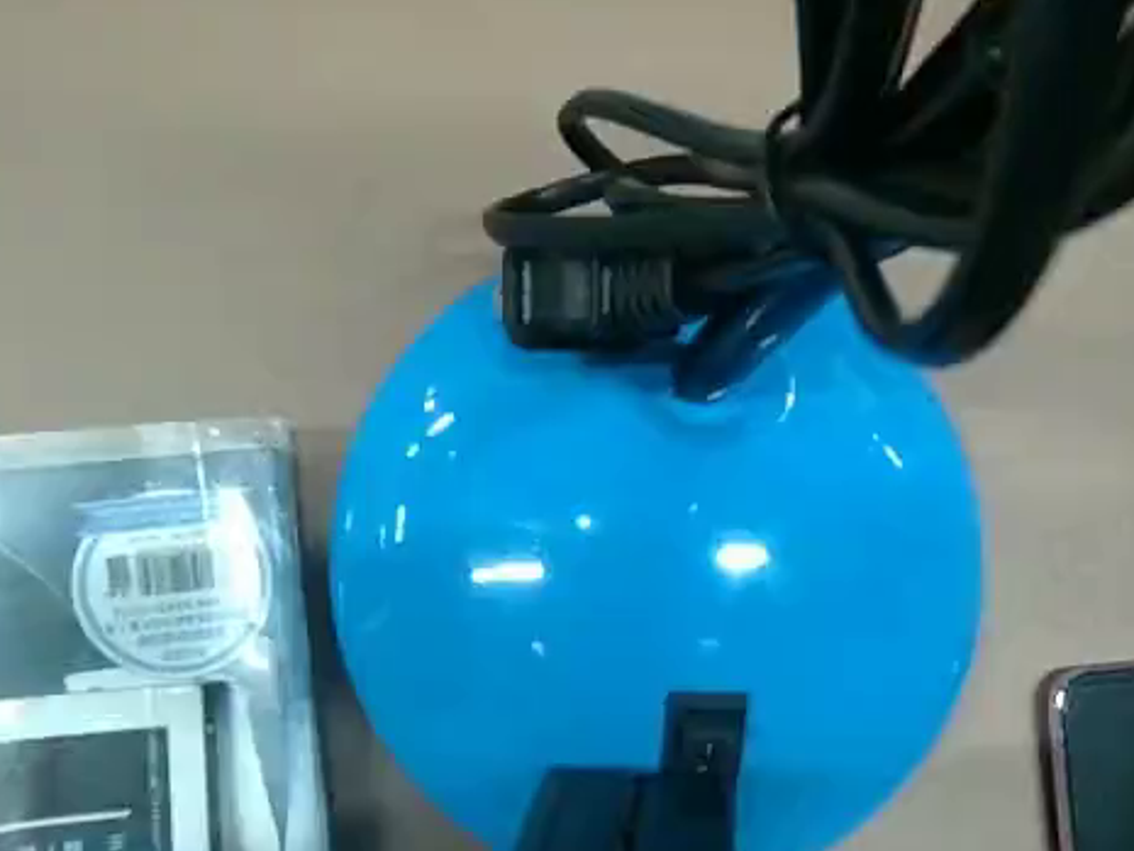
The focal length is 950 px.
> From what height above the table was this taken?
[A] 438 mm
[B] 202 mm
[B] 202 mm
